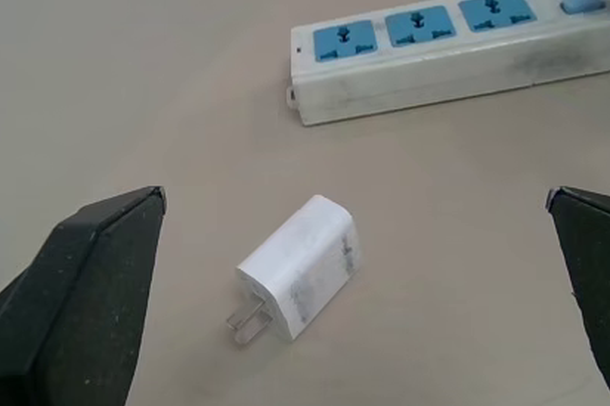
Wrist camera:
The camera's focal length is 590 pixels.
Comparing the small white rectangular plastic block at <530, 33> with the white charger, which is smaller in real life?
the white charger
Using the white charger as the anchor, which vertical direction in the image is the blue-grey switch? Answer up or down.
up
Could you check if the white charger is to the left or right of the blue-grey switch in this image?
left
